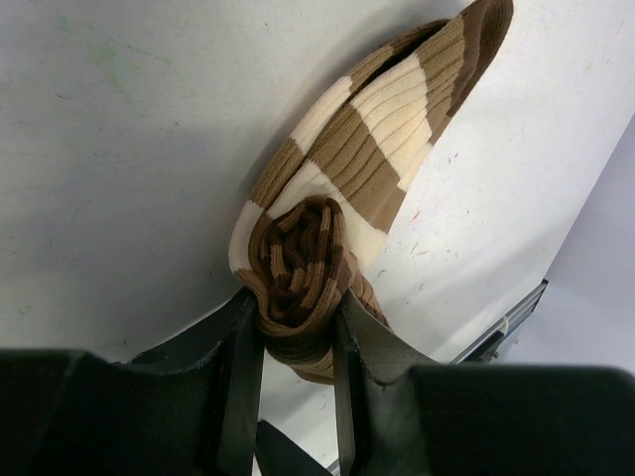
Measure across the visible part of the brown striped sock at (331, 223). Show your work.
Actual span ≈ 12.0 cm
Edge pixels: (277, 359), (410, 32)
Span in the image = sqrt((410 - 277)^2 + (359 - 32)^2) = 353 px
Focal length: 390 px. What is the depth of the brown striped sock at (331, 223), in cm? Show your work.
Distance from the camera = focal length * actual span / span in the image = 390 * 12.0 / 353 = 13.3 cm
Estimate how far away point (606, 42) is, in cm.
30.1
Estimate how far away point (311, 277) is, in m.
0.125
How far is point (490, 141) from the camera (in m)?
0.243
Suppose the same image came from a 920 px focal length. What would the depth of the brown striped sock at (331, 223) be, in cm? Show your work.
Distance from the camera = focal length * actual span / span in the image = 920 * 12.0 / 353 = 31.3 cm
